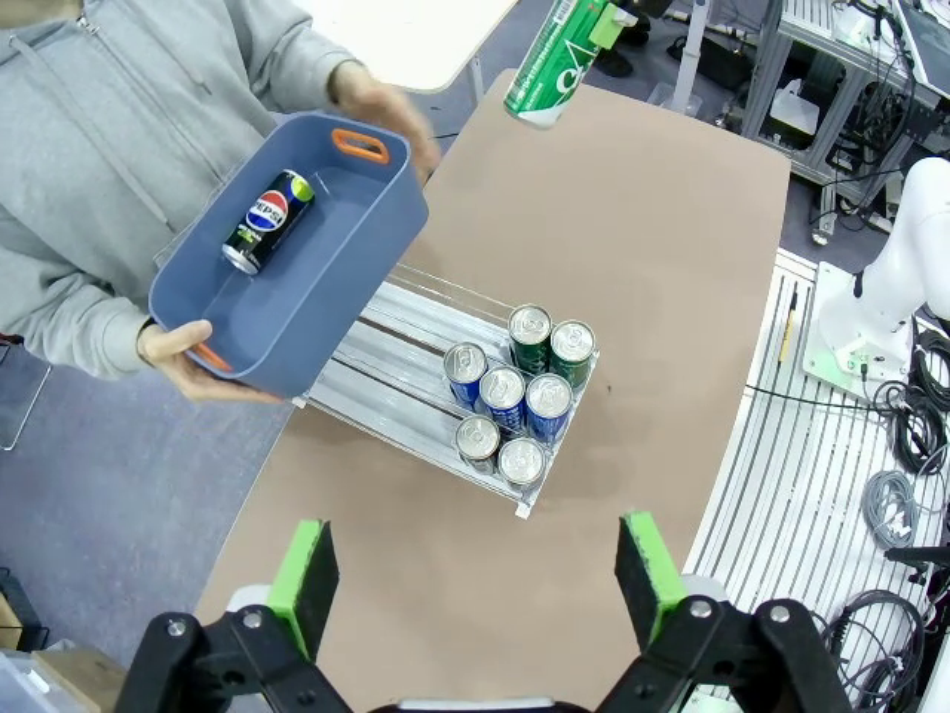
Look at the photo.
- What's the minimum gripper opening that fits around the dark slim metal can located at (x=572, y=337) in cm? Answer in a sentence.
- The real-world width of the dark slim metal can located at (x=572, y=337) is close to 4.8 cm.
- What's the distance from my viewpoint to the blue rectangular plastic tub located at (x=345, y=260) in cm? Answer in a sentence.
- The distance between the lens and the blue rectangular plastic tub located at (x=345, y=260) is 49.6 cm.
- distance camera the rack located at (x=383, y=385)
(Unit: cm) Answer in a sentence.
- Relative to the camera, the rack located at (x=383, y=385) sits at a depth of 75.9 cm.
